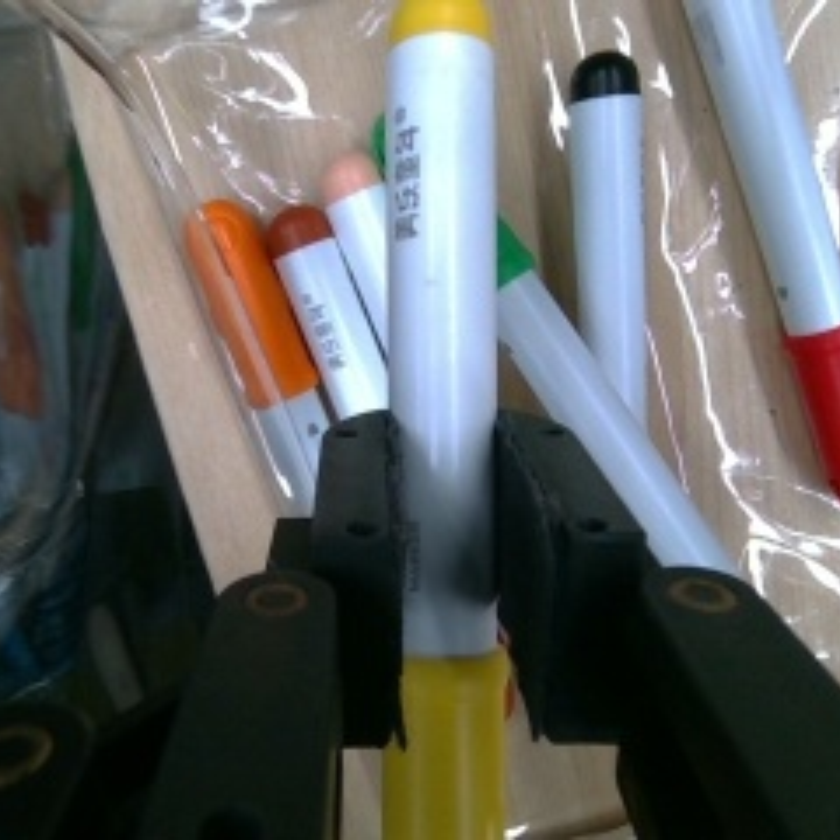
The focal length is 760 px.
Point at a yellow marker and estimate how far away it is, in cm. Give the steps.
Position in the image: (442, 775)
Edge pixels: (397, 420), (491, 420)
Size in pixels = 491 - 397 = 94 px
Physical size ≈ 1.3 cm
Distance = focal length · physical size / size in pixels = 760 · 1.3 / 94 = 10.5 cm
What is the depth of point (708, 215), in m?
0.174
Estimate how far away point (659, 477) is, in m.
0.168
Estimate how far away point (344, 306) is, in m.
0.170
